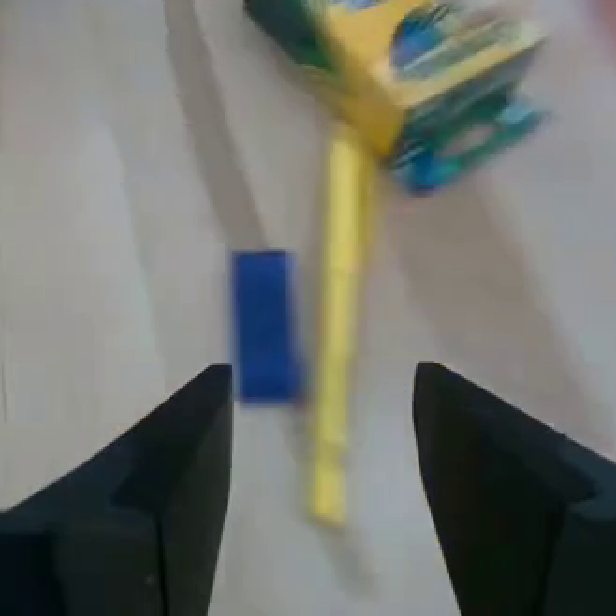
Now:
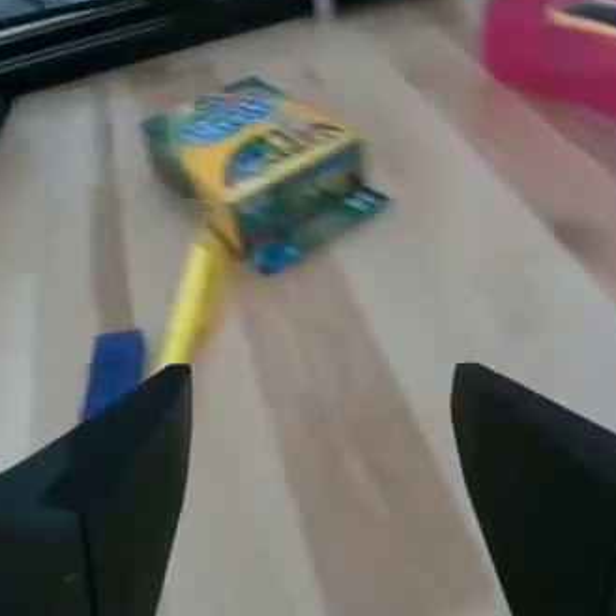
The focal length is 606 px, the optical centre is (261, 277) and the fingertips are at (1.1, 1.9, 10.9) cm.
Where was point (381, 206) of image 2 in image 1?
[535, 123]
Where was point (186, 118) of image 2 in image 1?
out of view
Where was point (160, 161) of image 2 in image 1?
out of view
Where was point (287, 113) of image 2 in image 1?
out of view
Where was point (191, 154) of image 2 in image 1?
[341, 15]
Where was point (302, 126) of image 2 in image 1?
[472, 4]
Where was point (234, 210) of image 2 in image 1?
[405, 115]
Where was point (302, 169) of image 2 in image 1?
[482, 74]
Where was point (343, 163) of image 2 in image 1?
[515, 68]
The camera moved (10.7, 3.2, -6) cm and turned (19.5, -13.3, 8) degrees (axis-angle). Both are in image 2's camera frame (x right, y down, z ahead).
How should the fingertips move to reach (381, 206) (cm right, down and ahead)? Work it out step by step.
In image 1: (535, 123)
Lens distortion: small
Corrected for the turn = (535, 123) rotated by (-19.5, 13.3, -8) degrees = (699, 276)
Shift in x = 699 - 381 = 318 px
Pixels from centre = 699 - 261 = 438 px
Depth = (focal length * move right - pixels from centre * move ahead) / shift = (606 * 10.7 - 438 * (-6)) / 318 = (6484.2 - (-2628)) / 318 = 9112.2 / 318 = 28.7 cm
Right of the camera = (x - centre x) * depth / focal length = (381 - 261) * 28.7 / 606 = 5.7 cm
Down from the camera = (y - centre y) * depth / focal length = (206 - 277) * 28.7 / 606 = -3.4 cm
Offset = (right, down, depth) - fingertips = (5.7, -3.4, 28.7) - (1.1, 1.9, 10.9) = (4.6, -5.3, 17.8) cm
Between the fingers? no
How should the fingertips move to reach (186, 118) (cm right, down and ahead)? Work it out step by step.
In image 1: out of view, so can't triangulate
Estimated depth: about 31.4 cm
Right of the camera = (x - centre x) * depth / focal length = (186 - 261) * 31.4 / 606 = -3.9 cm
Down from the camera = (y - centre y) * depth / focal length = (118 - 277) * 31.4 / 606 = -8.2 cm
Offset = (right, down, depth) - fingertips = (-3.9, -8.2, 31.4) - (1.1, 1.9, 10.9) = (-5.0, -10.1, 20.5) cm
Between the fingers? no
